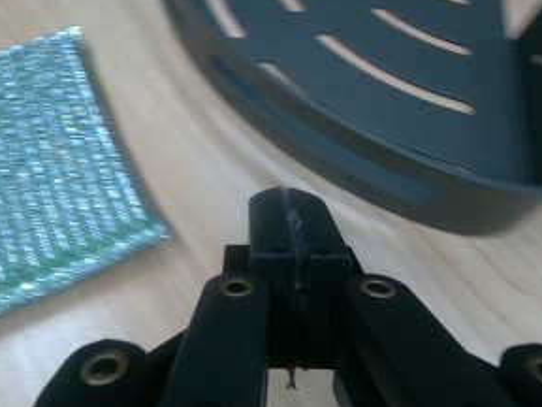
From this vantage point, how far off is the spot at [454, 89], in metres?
Approx. 0.218 metres

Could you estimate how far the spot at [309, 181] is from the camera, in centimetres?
Approx. 18.6 centimetres

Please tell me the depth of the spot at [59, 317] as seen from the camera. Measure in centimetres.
Approx. 15.0 centimetres

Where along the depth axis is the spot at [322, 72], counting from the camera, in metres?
Approx. 0.214 metres

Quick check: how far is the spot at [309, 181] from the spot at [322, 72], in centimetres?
Approx. 6.5 centimetres

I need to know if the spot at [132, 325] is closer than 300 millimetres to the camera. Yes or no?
Yes

